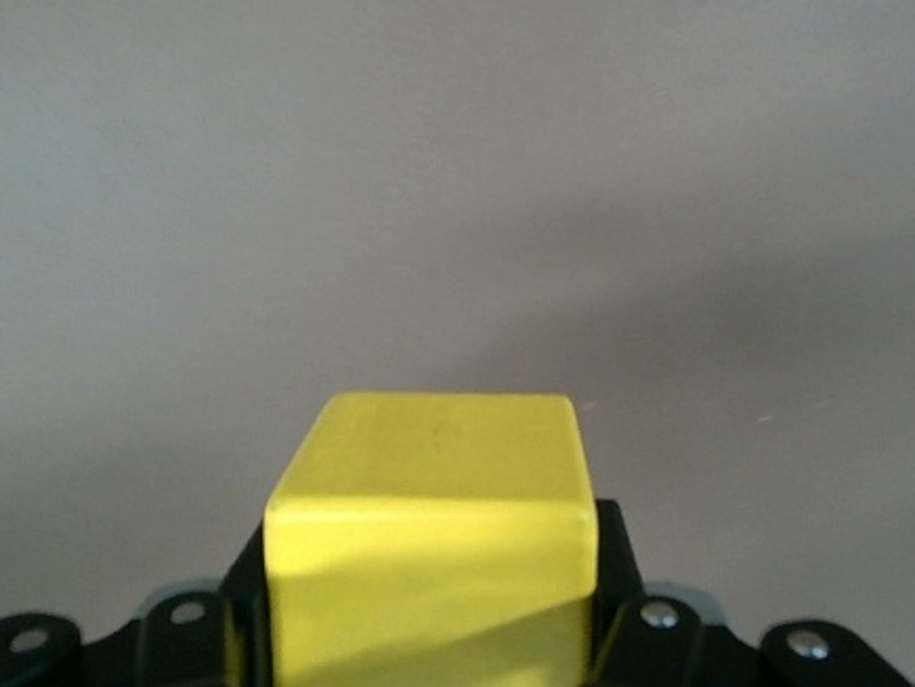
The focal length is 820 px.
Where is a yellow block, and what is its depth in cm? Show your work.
Pixel: (431, 519)
Endpoints: (267, 572), (594, 572)
Size in the image = 594 − 267 = 327 px
Real size ≈ 5.0 cm
Distance = focal length × real size ÷ size in the image = 820 × 5.0 ÷ 327 = 12.5 cm
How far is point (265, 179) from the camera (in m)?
0.39
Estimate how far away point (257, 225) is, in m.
0.39
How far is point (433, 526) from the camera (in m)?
0.12
